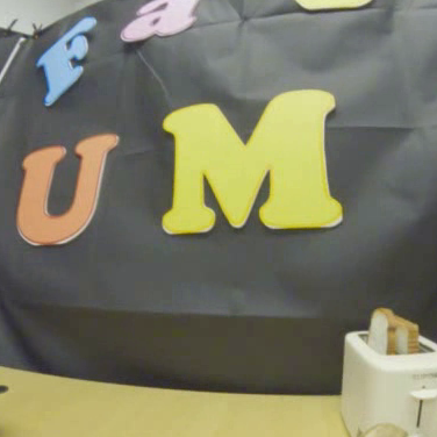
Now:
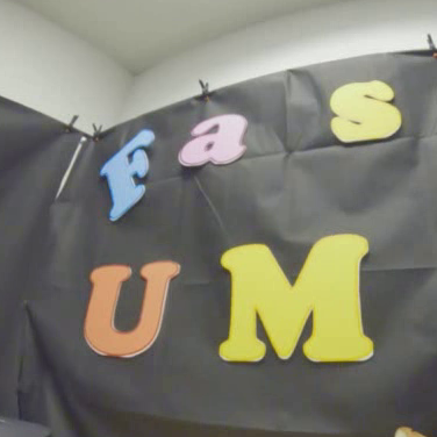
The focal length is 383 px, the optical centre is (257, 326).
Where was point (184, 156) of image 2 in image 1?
[127, 33]
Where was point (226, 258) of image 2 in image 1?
[169, 121]
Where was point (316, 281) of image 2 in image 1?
[273, 138]
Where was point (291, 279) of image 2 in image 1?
[243, 137]
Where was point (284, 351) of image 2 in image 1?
[237, 218]
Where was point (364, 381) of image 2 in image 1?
[332, 253]
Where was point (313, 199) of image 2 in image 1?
[270, 59]
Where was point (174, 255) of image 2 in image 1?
[113, 127]
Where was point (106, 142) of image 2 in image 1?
[45, 37]
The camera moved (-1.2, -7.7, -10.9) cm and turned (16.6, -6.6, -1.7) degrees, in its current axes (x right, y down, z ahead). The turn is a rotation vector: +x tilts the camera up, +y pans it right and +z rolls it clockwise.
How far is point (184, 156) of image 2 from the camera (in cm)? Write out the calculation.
Same point in image 1: (127, 33)
Lens distortion: too large to triangulate
Depth by eye ≈ 111.3 cm
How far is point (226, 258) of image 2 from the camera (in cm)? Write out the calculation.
Same point in image 1: (169, 121)
Lens distortion: too large to triangulate
Depth by eye ≈ 92.8 cm
